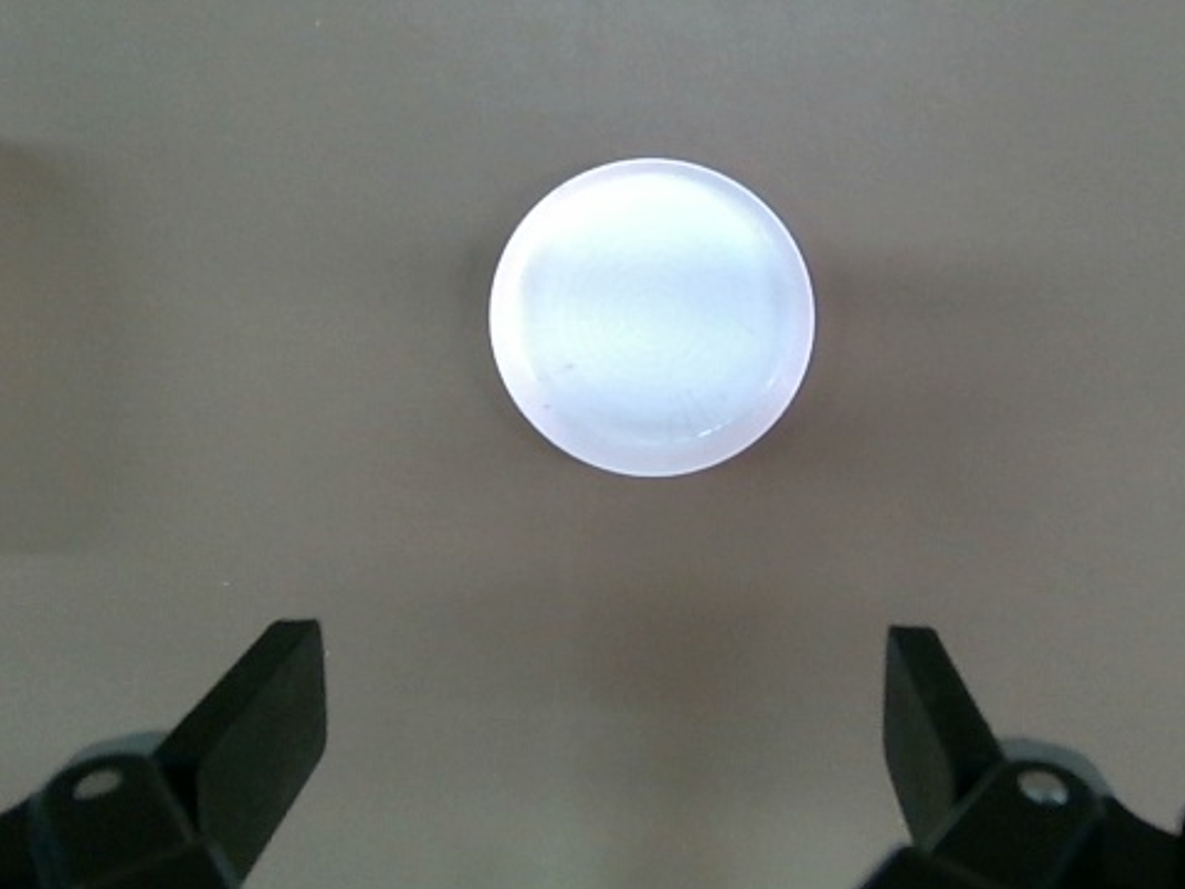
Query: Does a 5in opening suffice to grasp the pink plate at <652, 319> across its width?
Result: No.
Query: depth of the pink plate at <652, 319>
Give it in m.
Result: 0.558m.
